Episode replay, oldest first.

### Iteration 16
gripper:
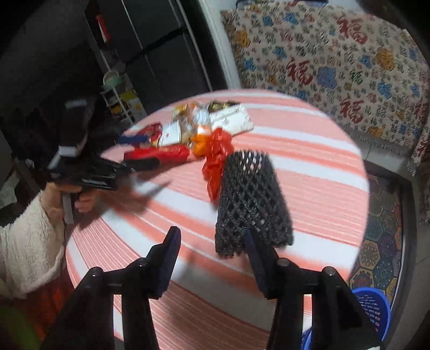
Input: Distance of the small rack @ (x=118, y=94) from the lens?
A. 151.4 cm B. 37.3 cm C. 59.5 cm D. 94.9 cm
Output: A. 151.4 cm
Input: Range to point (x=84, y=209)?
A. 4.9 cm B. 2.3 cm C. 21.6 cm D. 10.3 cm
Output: C. 21.6 cm
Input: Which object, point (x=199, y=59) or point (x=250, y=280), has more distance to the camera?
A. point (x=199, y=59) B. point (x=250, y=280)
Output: A. point (x=199, y=59)
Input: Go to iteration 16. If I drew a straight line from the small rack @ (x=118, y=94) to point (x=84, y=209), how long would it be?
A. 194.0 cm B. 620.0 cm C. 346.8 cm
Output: A. 194.0 cm
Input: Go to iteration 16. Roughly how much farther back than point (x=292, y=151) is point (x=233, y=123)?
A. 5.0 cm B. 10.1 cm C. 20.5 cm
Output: A. 5.0 cm

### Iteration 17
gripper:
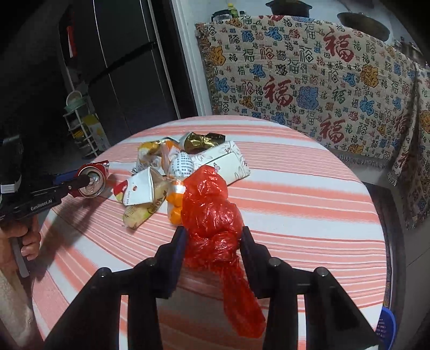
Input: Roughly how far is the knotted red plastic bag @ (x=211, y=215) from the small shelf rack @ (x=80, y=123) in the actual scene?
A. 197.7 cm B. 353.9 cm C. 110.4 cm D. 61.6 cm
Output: A. 197.7 cm
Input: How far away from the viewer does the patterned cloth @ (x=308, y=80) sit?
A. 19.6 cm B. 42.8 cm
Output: B. 42.8 cm
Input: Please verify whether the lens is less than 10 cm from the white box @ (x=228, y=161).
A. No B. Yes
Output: A. No
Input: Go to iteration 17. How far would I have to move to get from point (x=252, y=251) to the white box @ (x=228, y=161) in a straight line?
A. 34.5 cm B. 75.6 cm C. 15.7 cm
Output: C. 15.7 cm
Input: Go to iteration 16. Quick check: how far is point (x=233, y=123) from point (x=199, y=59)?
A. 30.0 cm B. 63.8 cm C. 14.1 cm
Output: B. 63.8 cm
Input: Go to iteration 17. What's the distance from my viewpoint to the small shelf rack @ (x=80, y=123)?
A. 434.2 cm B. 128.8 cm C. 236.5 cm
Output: B. 128.8 cm
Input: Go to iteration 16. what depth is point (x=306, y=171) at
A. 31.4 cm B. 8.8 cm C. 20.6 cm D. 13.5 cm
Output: C. 20.6 cm
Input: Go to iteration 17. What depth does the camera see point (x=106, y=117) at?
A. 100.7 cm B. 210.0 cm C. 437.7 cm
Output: A. 100.7 cm
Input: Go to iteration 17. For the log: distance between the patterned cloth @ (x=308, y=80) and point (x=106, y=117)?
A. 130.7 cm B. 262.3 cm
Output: A. 130.7 cm
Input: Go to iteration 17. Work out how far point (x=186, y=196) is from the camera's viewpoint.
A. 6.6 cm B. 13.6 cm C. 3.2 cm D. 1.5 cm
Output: B. 13.6 cm
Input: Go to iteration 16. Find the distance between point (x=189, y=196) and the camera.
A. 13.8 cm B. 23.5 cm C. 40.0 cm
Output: B. 23.5 cm
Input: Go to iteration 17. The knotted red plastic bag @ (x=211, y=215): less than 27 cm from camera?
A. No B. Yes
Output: B. Yes
